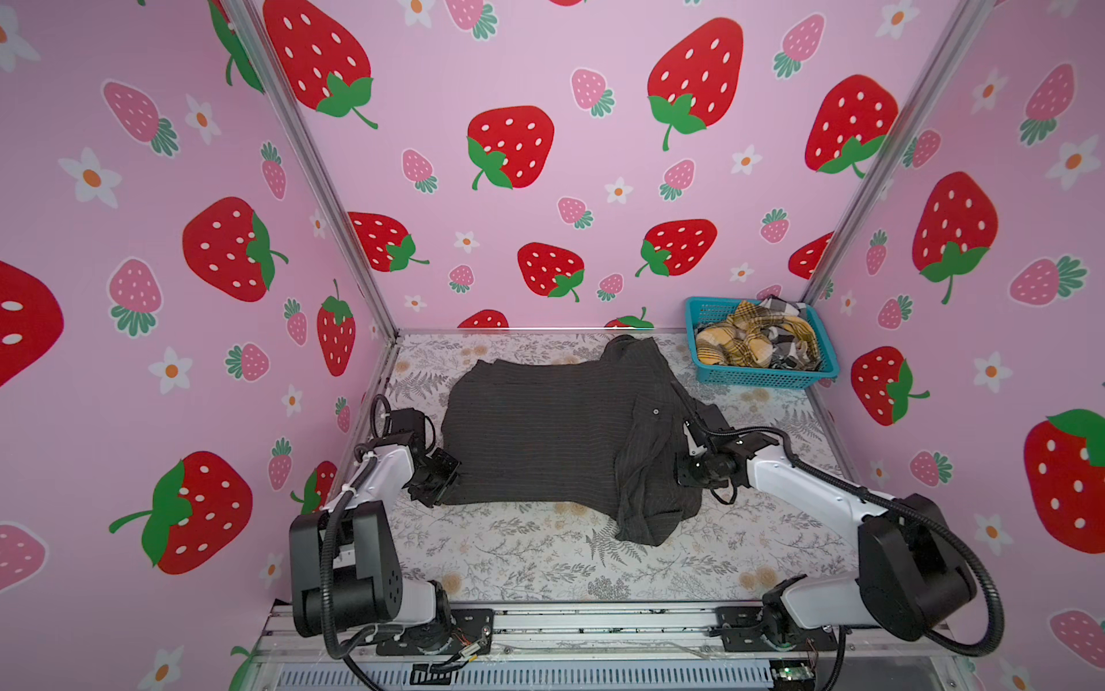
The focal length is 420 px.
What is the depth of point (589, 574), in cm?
82.0
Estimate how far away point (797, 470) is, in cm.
56.0
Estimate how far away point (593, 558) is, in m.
0.839
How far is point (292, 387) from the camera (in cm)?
83.2
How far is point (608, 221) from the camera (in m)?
1.010
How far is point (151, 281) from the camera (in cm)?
55.6
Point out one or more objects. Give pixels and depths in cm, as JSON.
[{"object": "dark grey pinstriped shirt", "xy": [609, 437], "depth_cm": 93.2}, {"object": "grey white shirt in basket", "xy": [786, 351], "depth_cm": 102.1}, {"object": "teal plastic basket", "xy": [698, 310], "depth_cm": 119.0}, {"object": "yellow plaid shirt in basket", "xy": [742, 339], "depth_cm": 107.8}]
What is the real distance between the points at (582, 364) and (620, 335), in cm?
14.6
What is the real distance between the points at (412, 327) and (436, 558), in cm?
69.0
